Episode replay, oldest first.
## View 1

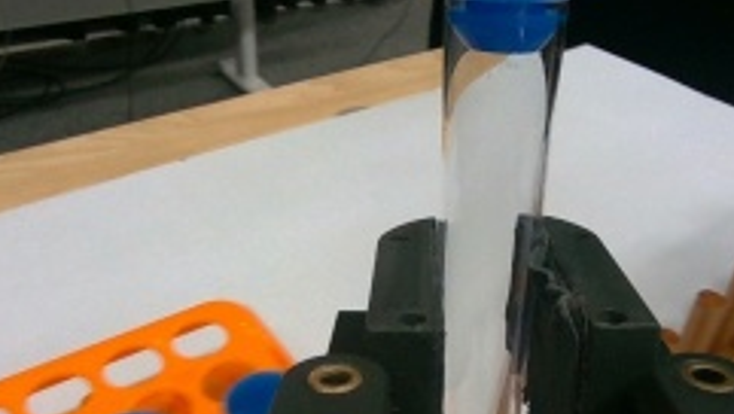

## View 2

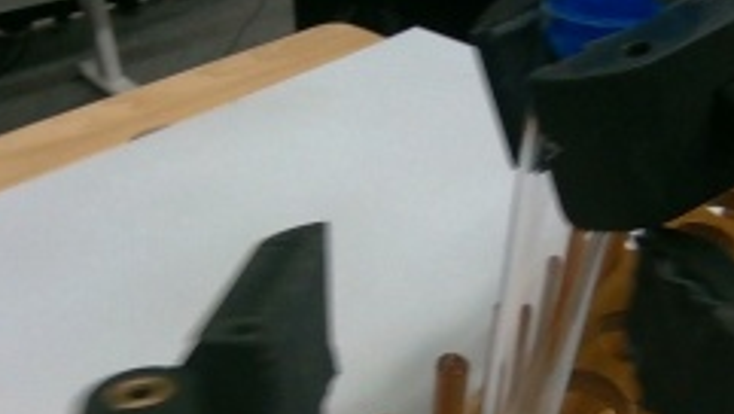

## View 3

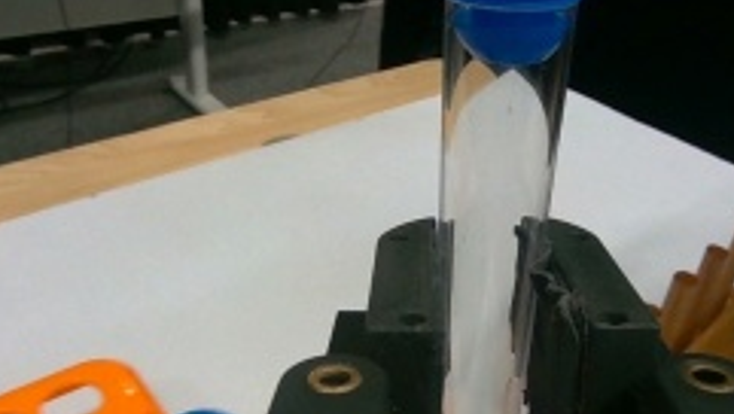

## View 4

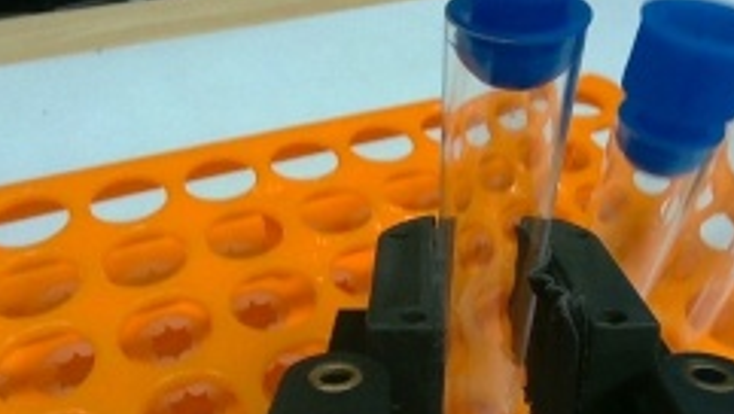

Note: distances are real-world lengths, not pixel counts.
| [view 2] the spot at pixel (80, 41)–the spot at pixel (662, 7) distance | 226 cm |
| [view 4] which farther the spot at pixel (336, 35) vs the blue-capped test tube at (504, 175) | The spot at pixel (336, 35) |
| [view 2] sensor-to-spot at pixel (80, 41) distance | 210 cm |
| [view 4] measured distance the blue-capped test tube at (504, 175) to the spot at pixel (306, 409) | 3 cm |
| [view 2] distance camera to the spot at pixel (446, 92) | 50 cm |
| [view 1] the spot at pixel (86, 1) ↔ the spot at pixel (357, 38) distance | 95 cm |
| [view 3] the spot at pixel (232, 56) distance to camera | 226 cm |
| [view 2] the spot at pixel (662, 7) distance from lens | 8 cm |
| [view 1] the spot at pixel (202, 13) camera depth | 229 cm |
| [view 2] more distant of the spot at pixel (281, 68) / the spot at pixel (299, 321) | The spot at pixel (281, 68) |
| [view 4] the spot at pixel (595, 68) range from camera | 33 cm |
